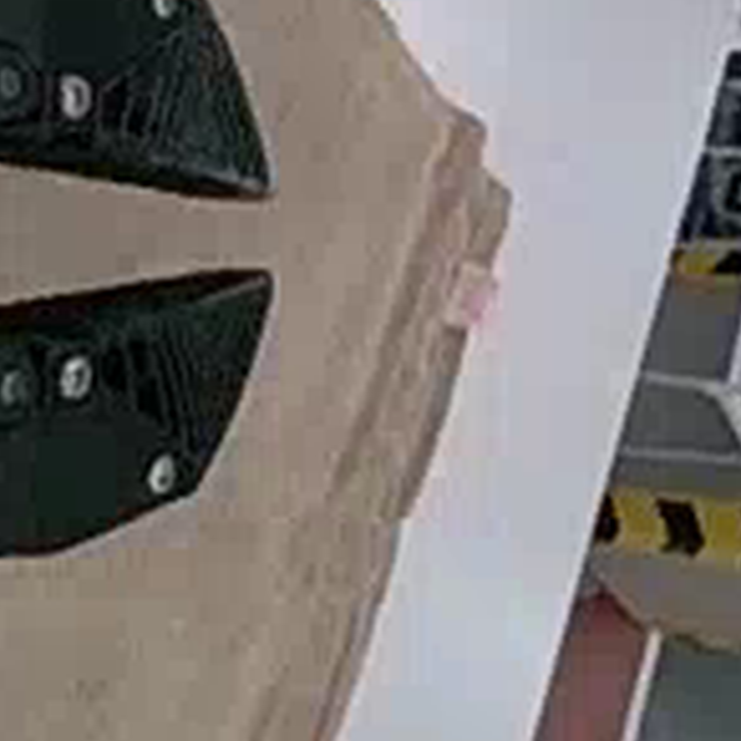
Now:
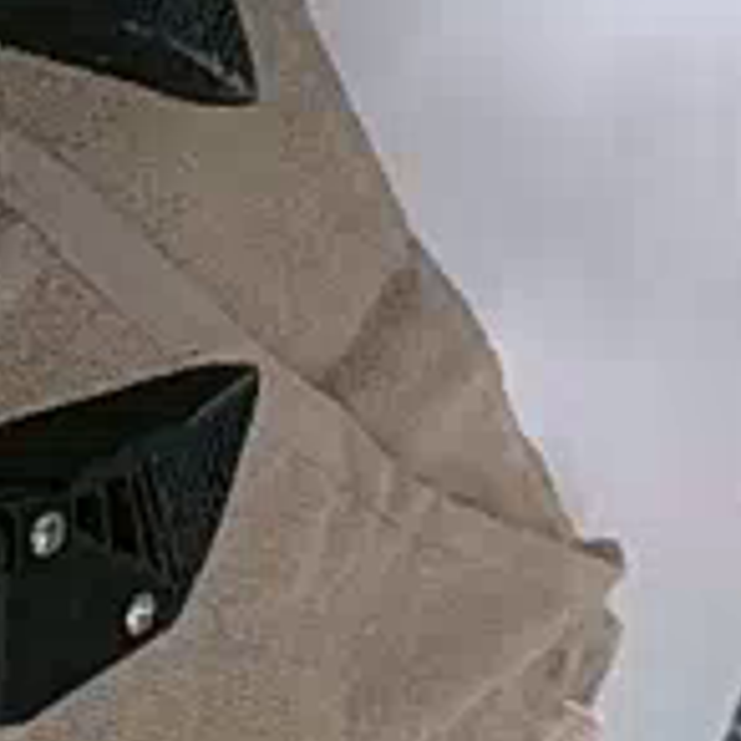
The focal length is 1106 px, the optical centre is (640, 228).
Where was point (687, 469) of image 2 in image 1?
[557, 36]
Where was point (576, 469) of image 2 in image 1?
[422, 18]
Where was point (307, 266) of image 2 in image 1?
out of view
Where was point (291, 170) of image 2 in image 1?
out of view
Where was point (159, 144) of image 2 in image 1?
out of view
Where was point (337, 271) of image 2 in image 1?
out of view
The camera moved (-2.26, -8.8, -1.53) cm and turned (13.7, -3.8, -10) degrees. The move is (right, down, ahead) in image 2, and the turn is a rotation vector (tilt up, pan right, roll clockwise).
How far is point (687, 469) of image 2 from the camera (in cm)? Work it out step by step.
In image 1: (557, 36)
Lens distortion: small
Without the rotation = (557, 36) rotated by (-13.7, 3.8, 10) degrees = (642, 296)
Shift in y = 296 - 469 = -173 px
Pixels from centre = 296 - 228 = 68 px
Depth = (focal length * move down - pixels from centre * move ahead) / shift = (1106 * (-8.8) - 68 * (-1.53)) / (-173) = (-9732.8 - (-104.04)) / (-173) = -9628.76 / (-173) = 55.7 cm
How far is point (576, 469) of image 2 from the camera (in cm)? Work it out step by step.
In image 1: (422, 18)
Lens distortion: small
Without the rotation = (422, 18) rotated by (-13.7, 3.8, 10) degrees = (517, 257)
Shift in y = 257 - 469 = -212 px
Pixels from centre = 257 - 228 = 29 px
Depth = (focal length * move down - pixels from centre * move ahead) / shift = (1106 * (-8.8) - 29 * (-1.53)) / (-212) = (-9732.8 - (-44.37)) / (-212) = -9688.43 / (-212) = 45.7 cm
